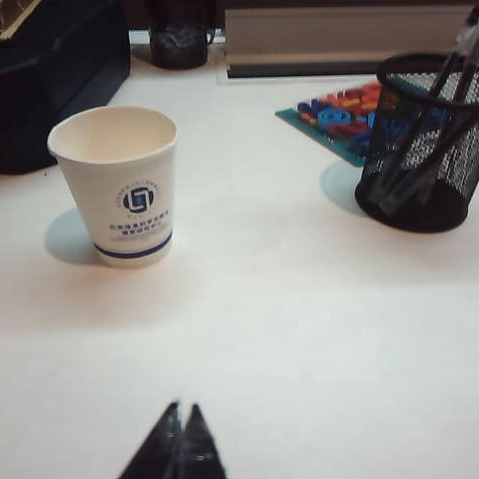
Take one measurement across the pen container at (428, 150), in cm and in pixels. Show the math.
Physical span ≈ 11.4 cm
Opposite edges: (422, 232), (453, 69)
Span in the image = √((453 − 422)² + (232 − 69)²) = 166 px
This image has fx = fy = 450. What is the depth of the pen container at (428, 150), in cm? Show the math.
Depth = focal length × physical span ÷ span in the image = 450 × 11.4 ÷ 166 = 30.9 cm
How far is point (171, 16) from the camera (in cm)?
54.7
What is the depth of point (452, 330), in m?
0.261
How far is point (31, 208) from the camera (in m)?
0.356
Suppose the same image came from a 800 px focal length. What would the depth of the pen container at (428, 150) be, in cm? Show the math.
Depth = focal length × physical span ÷ span in the image = 800 × 11.4 ÷ 166 = 54.9 cm
